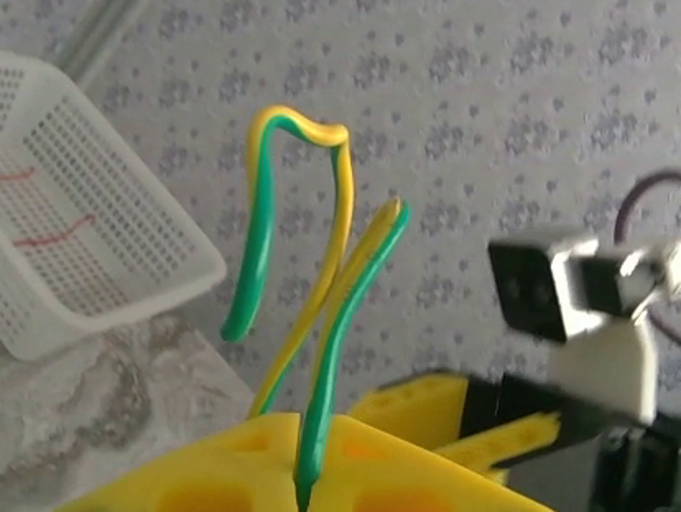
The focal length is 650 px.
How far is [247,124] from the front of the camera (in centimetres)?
78.8

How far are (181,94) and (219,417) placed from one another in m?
0.400

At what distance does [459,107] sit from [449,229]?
0.450ft

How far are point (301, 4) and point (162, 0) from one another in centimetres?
18.9

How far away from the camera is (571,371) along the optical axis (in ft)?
0.872

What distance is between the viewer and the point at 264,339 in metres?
0.837

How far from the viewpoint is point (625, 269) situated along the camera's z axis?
23.8 centimetres

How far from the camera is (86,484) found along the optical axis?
522mm

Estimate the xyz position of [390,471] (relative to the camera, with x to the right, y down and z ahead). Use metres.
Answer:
(0.006, 0.024, 0.076)

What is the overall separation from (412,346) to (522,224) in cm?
19.2

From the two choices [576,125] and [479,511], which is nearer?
[479,511]

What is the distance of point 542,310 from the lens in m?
0.257

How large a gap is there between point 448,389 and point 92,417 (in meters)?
0.413

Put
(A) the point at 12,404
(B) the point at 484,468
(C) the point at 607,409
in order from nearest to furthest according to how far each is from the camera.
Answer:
(B) the point at 484,468
(C) the point at 607,409
(A) the point at 12,404

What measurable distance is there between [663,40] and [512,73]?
0.480 feet

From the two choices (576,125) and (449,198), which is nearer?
(576,125)

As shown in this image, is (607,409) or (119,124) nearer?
(607,409)

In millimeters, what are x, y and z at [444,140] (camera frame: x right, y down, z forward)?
(116, -130, 727)

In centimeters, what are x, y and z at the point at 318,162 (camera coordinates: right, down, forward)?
(-2.7, -11.3, 77.3)

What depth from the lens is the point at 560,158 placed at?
69.9cm

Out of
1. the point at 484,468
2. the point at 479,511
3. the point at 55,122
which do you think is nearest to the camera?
the point at 479,511

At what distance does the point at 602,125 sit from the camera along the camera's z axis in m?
0.682

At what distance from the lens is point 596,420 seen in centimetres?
22.6
